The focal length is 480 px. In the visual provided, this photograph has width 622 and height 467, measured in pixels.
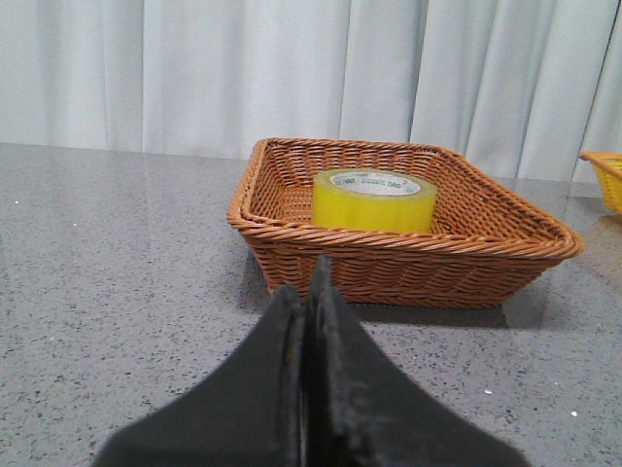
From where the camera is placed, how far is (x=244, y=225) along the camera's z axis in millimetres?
299

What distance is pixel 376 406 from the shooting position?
67mm

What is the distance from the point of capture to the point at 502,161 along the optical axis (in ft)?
2.639

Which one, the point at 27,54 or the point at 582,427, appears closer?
the point at 582,427

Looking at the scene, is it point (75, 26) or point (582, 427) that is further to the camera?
point (75, 26)

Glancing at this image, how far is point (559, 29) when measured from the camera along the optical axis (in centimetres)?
72.9

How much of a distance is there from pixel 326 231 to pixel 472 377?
120 mm

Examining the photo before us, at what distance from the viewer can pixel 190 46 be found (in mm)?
723

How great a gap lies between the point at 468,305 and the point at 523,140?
1.768 ft

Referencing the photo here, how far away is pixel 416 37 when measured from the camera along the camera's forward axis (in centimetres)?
73.3

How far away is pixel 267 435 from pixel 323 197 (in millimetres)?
355

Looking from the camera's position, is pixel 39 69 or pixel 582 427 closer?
pixel 582 427

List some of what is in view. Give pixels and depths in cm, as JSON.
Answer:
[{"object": "brown wicker basket", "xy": [292, 190], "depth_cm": 59.2}]

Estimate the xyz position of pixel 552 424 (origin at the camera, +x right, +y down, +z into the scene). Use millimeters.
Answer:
(123, 109, 245)

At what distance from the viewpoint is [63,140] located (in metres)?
0.772

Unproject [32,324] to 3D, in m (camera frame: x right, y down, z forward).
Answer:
(-0.173, 0.070, 0.298)

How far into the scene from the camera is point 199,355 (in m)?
0.280

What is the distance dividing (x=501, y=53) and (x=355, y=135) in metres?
0.254
